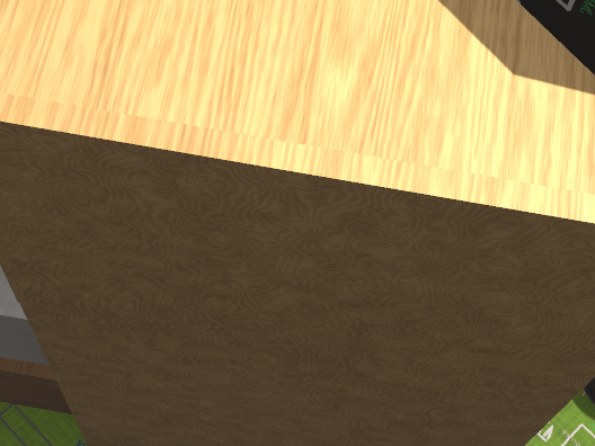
Depth of the point at [256, 122] from the viewer, in inches? Roughly is fine. 13 inches from the camera.
Which is the more distant of the point at [86, 220] and the point at [273, 381]? The point at [273, 381] is deeper.
How big is the depth gap between the point at [178, 439] and the point at [78, 80], in inches? Roughly is fine. That's about 12 inches.
